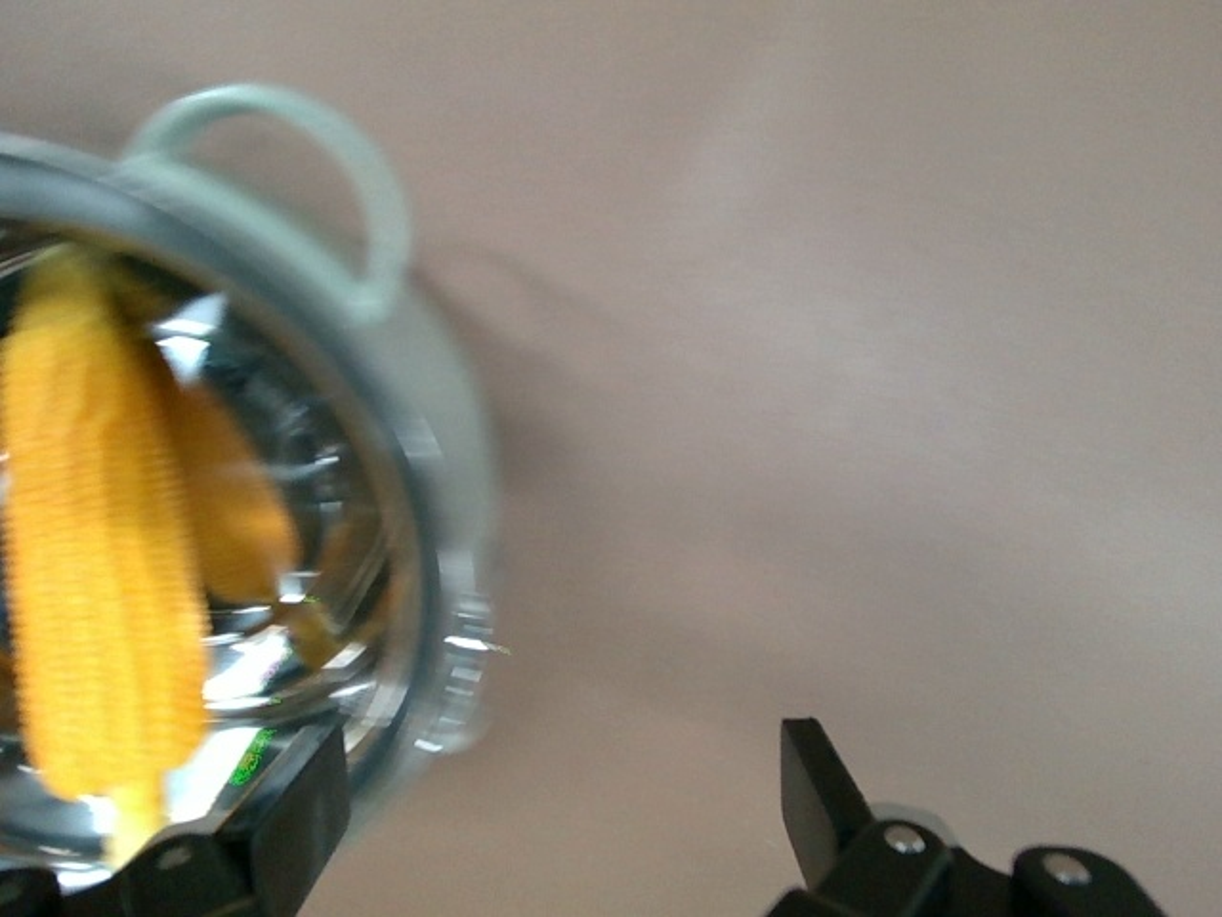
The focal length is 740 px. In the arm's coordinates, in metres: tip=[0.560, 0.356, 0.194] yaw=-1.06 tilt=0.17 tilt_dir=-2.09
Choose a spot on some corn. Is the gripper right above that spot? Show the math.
Corn: pixel (102, 575)
Where the gripper would land: (551, 480)
Offset right in the picture ≈ -0.157 m
Offset up in the picture ≈ -0.002 m
Picture right, in the arm's axes = (cos(yaw), sin(yaw)) = (cos(-1.06), sin(-1.06)) = (0.489, -0.872)
Picture up, in the arm's axes = (-sin(yaw), cos(yaw)) = (0.872, 0.489)
Move = offset right × picture right + offset up × picture up = -0.157 × (0.489, -0.872) + (-0.002) × (0.872, 0.489) = (-0.079, 0.136) m
New position = tip + move = (0.560, 0.356) + (-0.079, 0.136) = (0.481, 0.492) m
Distance to move = √((-0.079)² + 0.136²) = 0.157 m
Lined up (within 0.02 m)? 0.157 ≥ 0.02, so no
